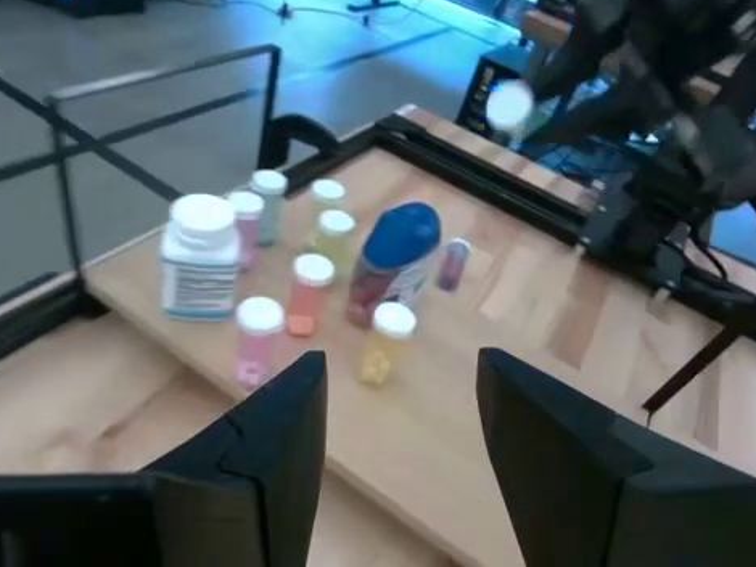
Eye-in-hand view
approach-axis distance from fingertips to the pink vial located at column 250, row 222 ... 27.9cm
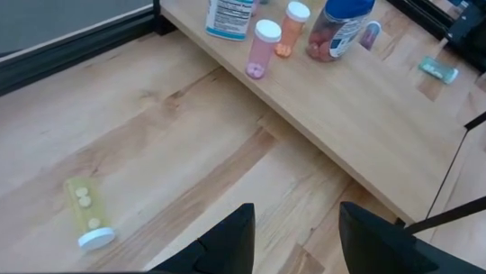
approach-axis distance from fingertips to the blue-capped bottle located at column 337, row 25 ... 27.6cm
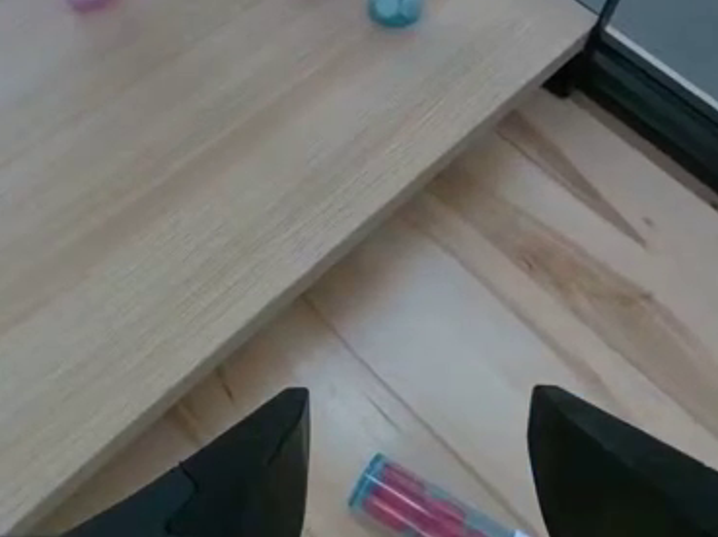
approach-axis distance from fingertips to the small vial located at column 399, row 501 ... 9.2cm
